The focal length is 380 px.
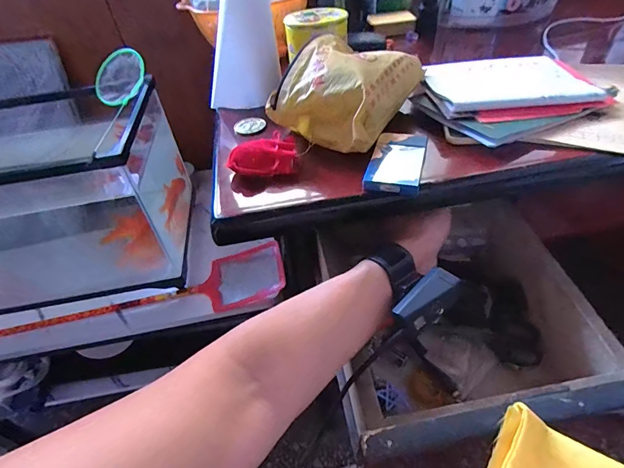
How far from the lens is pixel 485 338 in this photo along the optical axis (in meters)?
0.458

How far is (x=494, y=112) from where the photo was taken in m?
0.441

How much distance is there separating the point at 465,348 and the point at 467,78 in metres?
0.359

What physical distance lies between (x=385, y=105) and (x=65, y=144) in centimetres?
82.5

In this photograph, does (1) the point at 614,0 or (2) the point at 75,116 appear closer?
(2) the point at 75,116

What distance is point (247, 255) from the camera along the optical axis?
786mm

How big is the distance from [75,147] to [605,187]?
1078 mm

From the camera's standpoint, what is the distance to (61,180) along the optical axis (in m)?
0.547

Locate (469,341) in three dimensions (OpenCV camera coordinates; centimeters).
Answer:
(19.1, 13.1, 45.5)

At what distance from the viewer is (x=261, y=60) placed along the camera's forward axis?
0.557 meters

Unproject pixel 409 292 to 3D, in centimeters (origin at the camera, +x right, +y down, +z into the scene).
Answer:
(9.3, 5.5, 35.6)

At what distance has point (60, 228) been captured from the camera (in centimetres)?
89.7

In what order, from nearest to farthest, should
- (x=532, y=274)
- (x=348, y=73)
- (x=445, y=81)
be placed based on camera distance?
(x=348, y=73) → (x=532, y=274) → (x=445, y=81)

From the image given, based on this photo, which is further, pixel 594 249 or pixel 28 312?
pixel 594 249

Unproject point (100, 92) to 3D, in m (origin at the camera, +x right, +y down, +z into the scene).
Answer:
(-0.425, -0.286, 0.757)

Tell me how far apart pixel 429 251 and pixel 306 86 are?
228mm

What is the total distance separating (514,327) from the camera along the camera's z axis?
1.512 feet

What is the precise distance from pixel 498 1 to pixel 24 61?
100.1 cm

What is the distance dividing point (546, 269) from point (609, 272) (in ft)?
2.725

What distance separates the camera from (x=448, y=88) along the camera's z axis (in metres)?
0.508

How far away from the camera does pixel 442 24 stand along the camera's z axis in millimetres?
793

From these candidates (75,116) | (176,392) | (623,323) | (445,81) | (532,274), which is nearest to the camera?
(176,392)

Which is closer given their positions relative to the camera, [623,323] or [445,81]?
[445,81]
